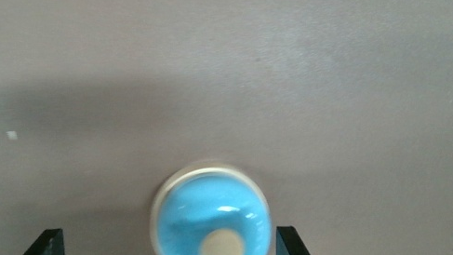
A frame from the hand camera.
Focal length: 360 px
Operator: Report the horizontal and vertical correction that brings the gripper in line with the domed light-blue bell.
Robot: right by 0.018 m; up by 0.006 m
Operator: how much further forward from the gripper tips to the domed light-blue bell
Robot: 0.006 m
